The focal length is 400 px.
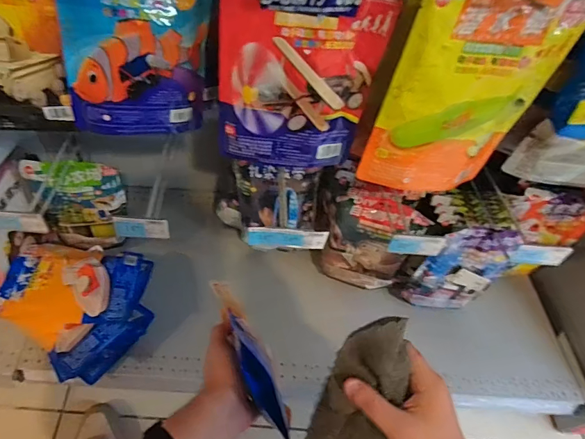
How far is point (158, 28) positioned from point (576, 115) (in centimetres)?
54.6

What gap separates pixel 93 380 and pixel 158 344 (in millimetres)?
143

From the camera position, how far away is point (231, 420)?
1.339ft

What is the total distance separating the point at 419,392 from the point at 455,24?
369 mm

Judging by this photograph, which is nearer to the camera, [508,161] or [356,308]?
[508,161]

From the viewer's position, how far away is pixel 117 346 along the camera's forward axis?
2.512 ft

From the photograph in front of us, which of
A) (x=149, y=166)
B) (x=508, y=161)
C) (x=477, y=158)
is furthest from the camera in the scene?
(x=149, y=166)

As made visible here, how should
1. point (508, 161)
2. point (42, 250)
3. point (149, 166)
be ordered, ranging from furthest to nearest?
1. point (149, 166)
2. point (42, 250)
3. point (508, 161)

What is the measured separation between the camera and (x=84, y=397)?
2.799 feet

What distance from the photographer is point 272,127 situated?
54.2 cm

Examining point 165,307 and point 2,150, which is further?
point 165,307

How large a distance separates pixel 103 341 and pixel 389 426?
568mm

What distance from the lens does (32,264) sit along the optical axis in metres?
0.76

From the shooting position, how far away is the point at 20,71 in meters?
0.48

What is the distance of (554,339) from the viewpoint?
1035 mm

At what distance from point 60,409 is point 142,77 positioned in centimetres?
74.8

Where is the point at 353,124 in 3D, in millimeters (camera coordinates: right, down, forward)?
(77, -126, 553)

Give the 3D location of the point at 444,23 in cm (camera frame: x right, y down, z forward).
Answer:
(15.3, -20.1, 44.1)

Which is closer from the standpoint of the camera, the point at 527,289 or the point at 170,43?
the point at 170,43

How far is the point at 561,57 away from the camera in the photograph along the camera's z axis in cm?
50.1

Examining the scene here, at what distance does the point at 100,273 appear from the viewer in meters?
0.76

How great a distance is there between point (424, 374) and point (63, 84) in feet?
1.80

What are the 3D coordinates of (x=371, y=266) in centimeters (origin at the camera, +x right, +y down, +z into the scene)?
(16.8, 10.6, 91.1)
